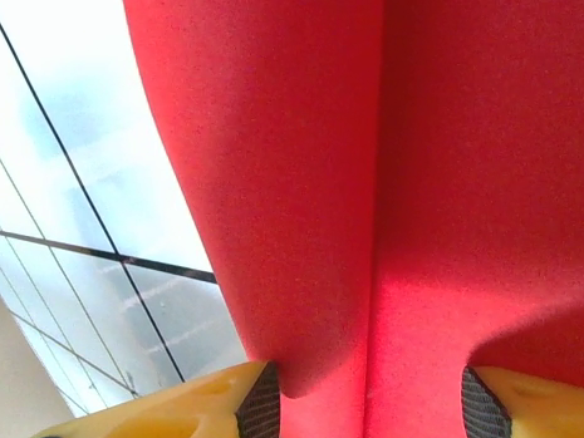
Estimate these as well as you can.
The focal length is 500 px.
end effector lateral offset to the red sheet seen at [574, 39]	right 0.8 in
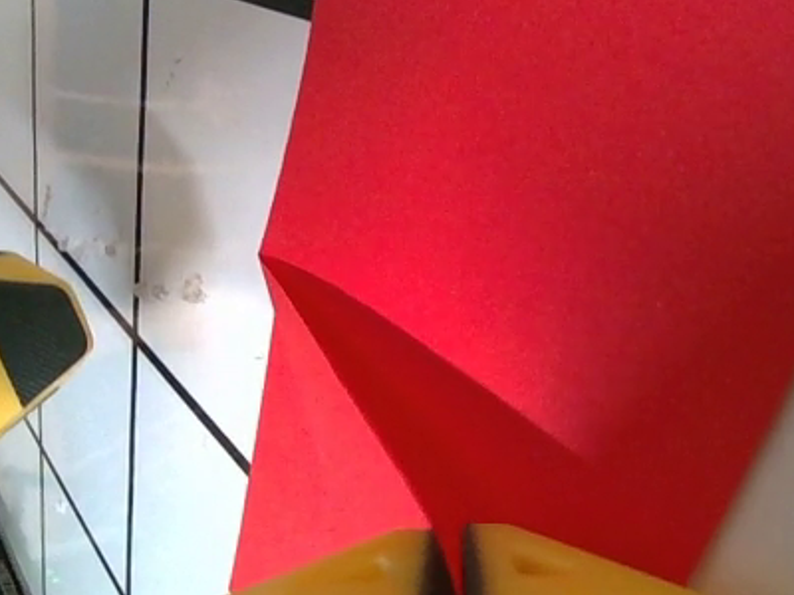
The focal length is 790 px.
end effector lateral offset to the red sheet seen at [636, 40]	right 0.8 in
